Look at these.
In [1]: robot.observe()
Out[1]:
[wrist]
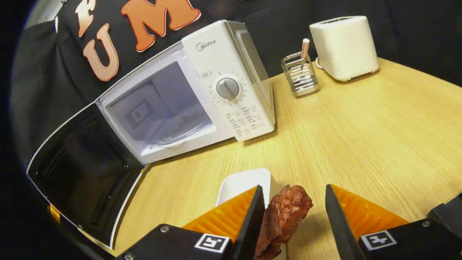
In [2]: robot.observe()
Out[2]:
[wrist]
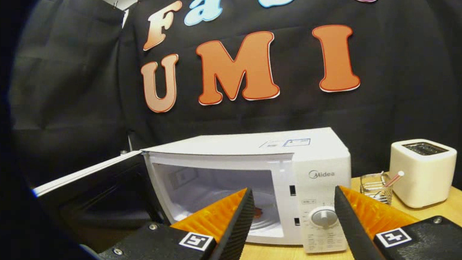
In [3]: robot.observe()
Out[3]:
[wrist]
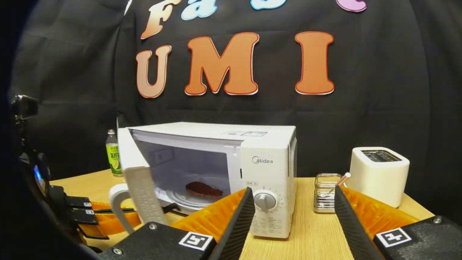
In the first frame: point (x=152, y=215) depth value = 34.4 cm
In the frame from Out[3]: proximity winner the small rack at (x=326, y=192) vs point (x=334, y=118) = The small rack at (x=326, y=192)
